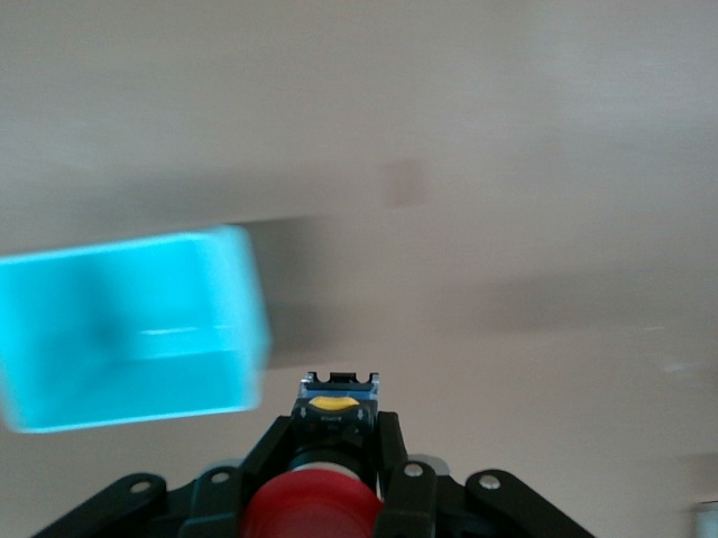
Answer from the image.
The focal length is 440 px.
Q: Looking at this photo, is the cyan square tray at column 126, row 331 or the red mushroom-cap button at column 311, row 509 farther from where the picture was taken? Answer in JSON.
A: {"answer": "cyan square tray"}
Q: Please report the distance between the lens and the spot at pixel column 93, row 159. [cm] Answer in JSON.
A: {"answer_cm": 28.2}
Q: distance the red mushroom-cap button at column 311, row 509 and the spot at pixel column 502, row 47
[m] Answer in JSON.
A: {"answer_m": 0.267}
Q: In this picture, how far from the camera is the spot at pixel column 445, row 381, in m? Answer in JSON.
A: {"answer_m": 0.325}
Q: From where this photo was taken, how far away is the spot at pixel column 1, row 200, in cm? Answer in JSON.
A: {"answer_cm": 29.0}
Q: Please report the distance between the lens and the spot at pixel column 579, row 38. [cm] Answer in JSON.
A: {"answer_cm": 25.9}
